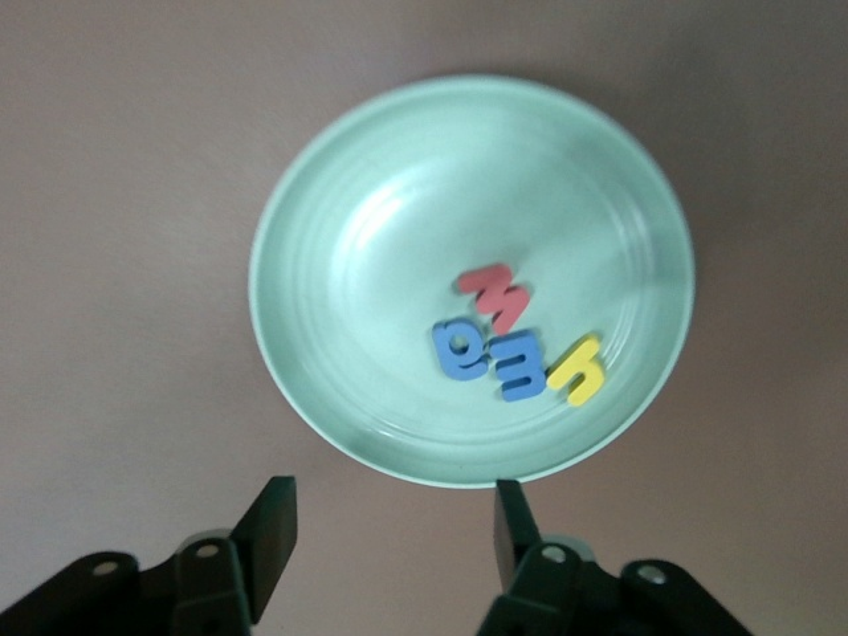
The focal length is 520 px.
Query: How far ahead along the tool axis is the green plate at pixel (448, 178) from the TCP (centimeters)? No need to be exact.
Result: about 8 centimeters
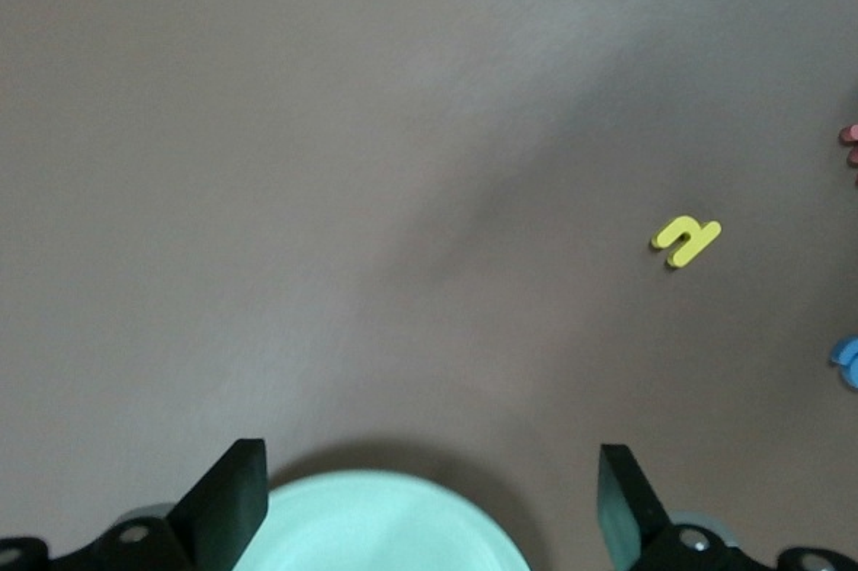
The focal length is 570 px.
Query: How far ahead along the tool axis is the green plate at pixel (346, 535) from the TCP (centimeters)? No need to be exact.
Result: about 14 centimeters
